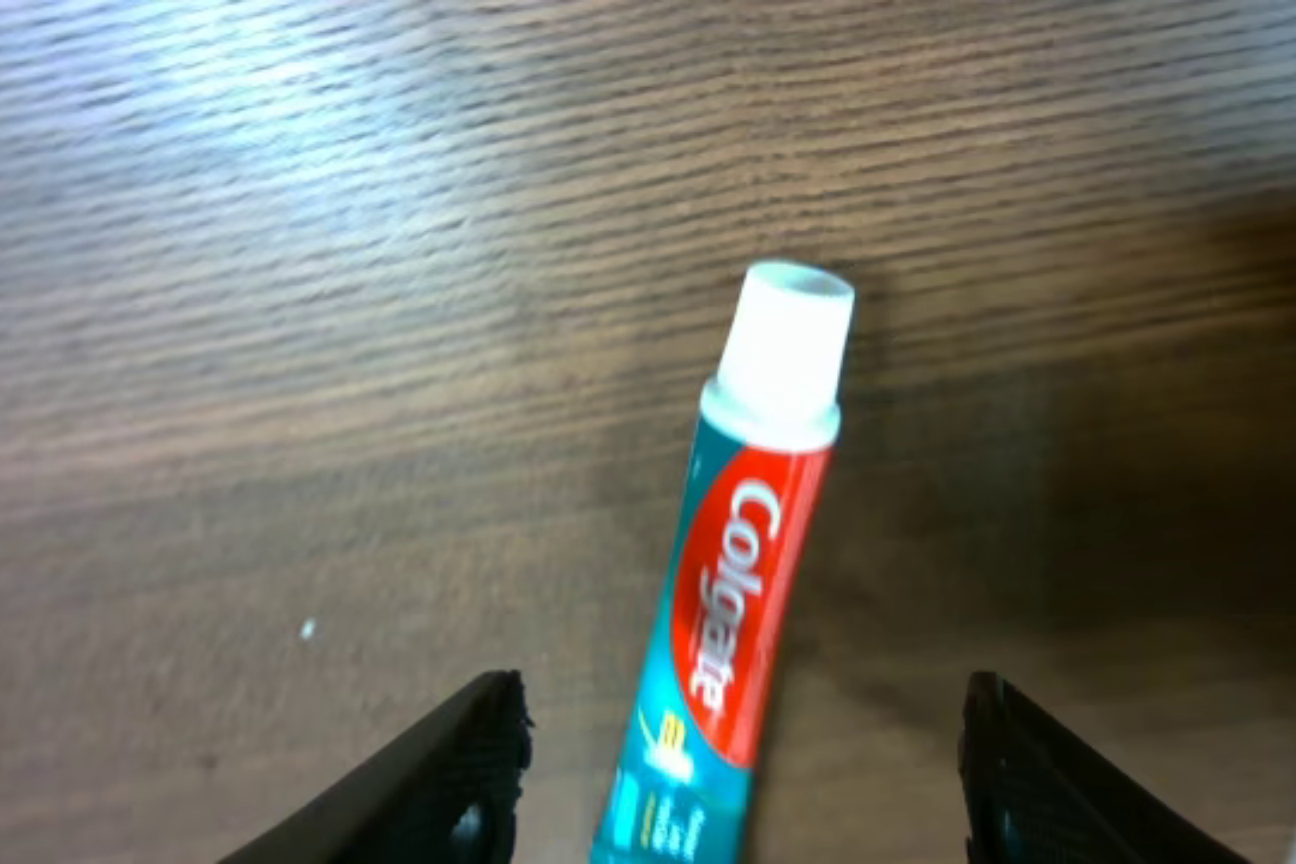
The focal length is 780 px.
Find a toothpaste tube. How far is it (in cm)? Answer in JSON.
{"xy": [771, 418], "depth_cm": 11.8}
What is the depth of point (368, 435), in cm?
13.9
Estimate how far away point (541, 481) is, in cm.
14.3
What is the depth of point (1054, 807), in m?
0.067
